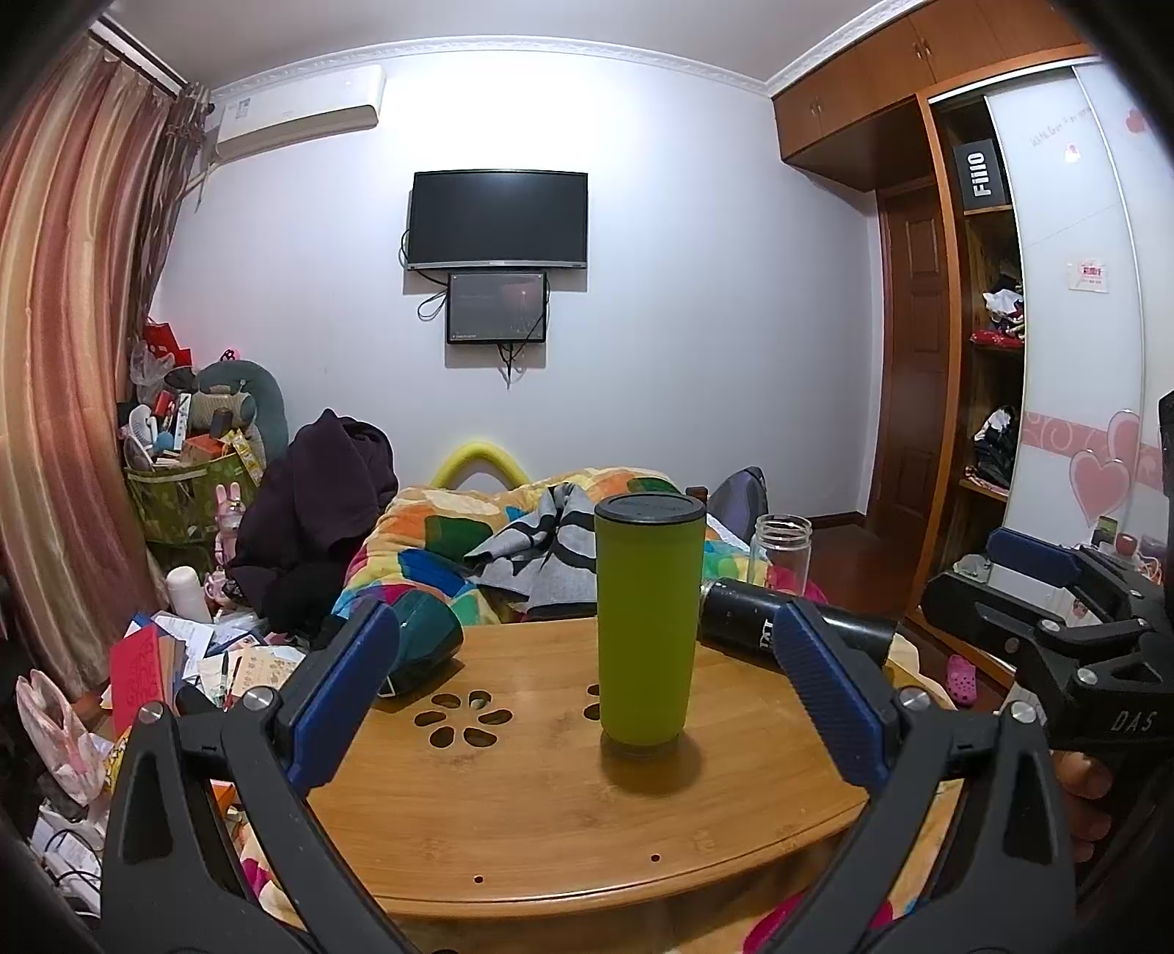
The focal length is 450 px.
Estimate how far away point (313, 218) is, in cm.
146.6
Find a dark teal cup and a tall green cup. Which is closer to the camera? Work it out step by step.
Dark teal cup: pixel (419, 639), depth: about 34.2 cm
Tall green cup: pixel (646, 624), depth: about 24.5 cm
Depths: 24.5 < 34.2
Answer: tall green cup
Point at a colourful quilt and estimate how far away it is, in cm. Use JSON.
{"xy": [456, 529], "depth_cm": 93.5}
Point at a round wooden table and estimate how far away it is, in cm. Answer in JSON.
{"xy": [529, 808], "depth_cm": 22.6}
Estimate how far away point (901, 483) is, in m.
2.087
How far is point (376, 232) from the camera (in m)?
1.557
